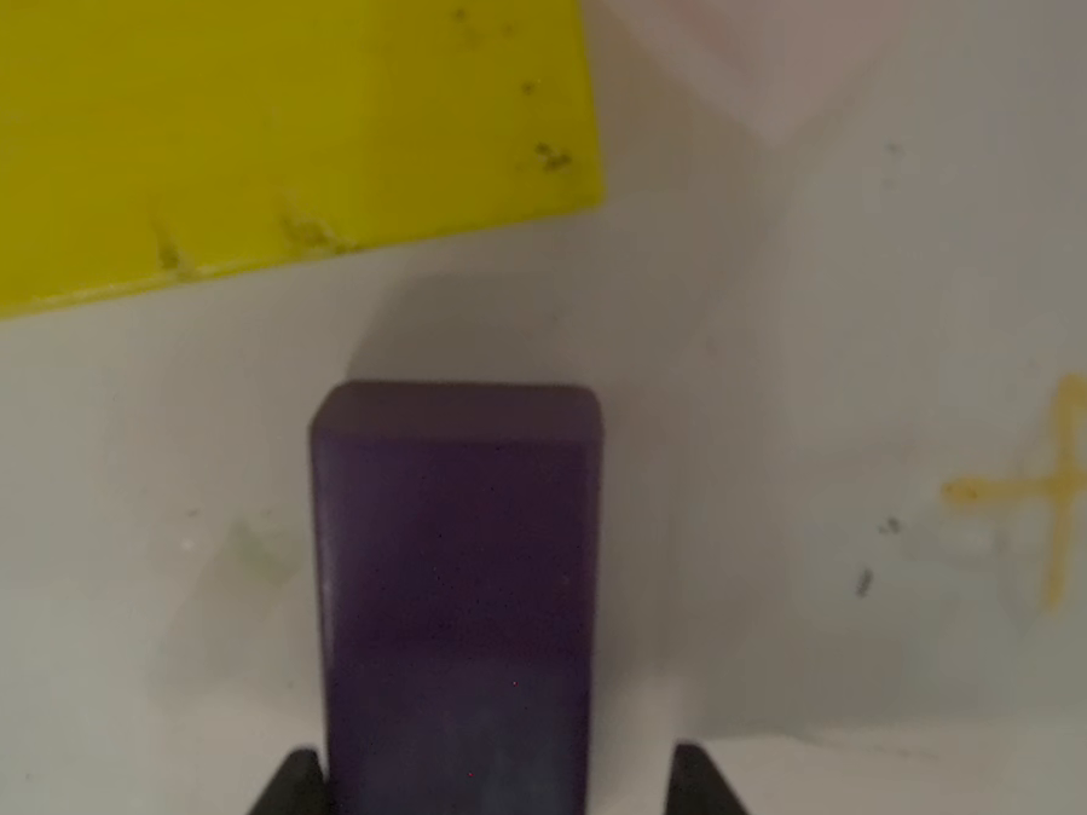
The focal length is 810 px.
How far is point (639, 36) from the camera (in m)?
0.084
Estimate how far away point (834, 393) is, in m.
0.093
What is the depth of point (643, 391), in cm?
9.4
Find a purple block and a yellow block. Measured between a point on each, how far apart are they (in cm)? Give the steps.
Purple block: pixel (454, 474), depth ≈ 7.9 cm
Yellow block: pixel (292, 81), depth ≈ 7.3 cm
Difference across the image ≈ 3.7 cm
Depth difference = 7.9 − 7.3 = 0.6 cm
Distance = √(difference across the image² + depth difference²) = √(3.7² + 0.6²) = 3.7 cm
